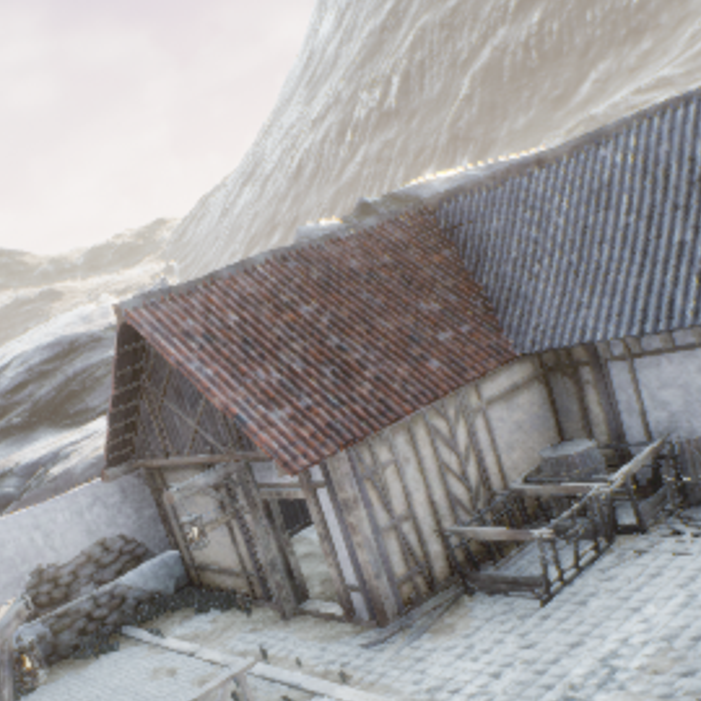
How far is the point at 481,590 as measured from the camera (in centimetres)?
1294

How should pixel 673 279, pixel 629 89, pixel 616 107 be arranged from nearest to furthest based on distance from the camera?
1. pixel 673 279
2. pixel 616 107
3. pixel 629 89

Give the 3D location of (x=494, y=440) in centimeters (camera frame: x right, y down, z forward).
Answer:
(232, 161, 1479)

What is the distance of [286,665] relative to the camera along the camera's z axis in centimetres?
1227

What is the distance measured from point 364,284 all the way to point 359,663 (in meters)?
6.92

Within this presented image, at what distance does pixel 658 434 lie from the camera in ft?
49.3

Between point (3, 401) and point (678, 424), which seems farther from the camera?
point (3, 401)

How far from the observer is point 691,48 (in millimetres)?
81074

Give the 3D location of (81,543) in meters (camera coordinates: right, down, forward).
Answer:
(-5.46, 3.93, 15.87)

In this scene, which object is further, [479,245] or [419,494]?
[479,245]

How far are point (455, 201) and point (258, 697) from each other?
1081 cm

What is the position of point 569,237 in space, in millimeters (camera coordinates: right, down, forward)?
(3515, -1765, 15551)

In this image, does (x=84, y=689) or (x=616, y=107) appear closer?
(x=84, y=689)

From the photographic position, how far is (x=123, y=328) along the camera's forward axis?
13.7 metres

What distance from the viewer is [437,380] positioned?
14.1 meters

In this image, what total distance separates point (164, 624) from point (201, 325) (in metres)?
6.08

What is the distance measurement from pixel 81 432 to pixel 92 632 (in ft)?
35.3

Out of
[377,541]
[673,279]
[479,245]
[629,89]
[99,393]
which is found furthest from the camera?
[629,89]

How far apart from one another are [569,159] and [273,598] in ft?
30.8

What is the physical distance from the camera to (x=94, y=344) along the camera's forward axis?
101 ft

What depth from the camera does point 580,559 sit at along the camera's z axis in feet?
43.0

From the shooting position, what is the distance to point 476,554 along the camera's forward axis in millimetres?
14168

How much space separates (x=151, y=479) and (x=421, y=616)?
643 centimetres
